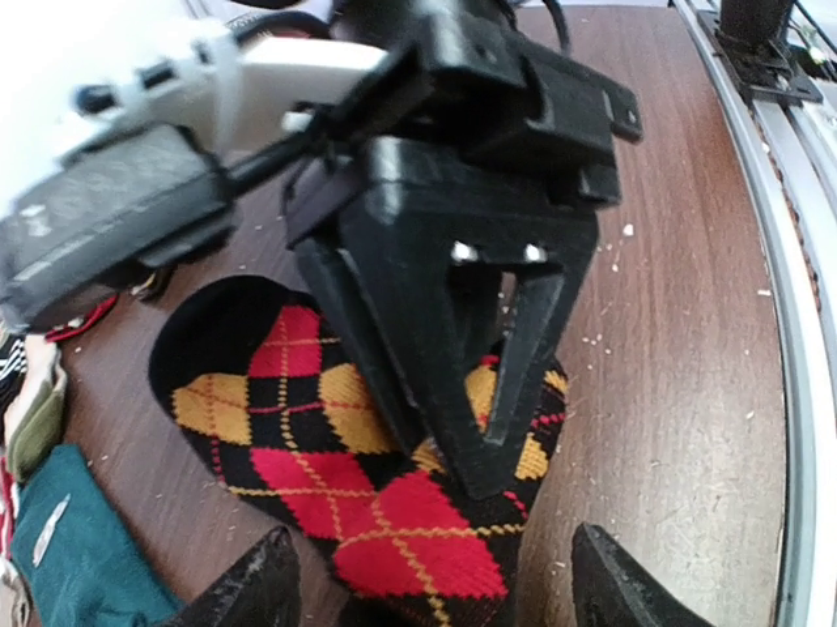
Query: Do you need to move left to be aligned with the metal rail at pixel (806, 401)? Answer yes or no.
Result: No.
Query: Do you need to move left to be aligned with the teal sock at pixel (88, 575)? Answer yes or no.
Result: Yes.
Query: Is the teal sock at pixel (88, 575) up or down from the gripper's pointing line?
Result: To aim directly at the teal sock at pixel (88, 575), the end effector must shift, in its own frame, down.
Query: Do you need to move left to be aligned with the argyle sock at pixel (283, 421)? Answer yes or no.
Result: Yes.
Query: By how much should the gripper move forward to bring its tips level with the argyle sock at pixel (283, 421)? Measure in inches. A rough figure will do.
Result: Only counting the approach direction, the argyle sock at pixel (283, 421) is forward of the fingertip plane by 2 in.
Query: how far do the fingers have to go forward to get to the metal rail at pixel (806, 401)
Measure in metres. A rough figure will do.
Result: The forward distance from the fingertips along the gripper's axis to the metal rail at pixel (806, 401) is 0.04 m.
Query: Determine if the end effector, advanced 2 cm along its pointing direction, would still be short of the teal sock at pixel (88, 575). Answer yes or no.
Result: No.
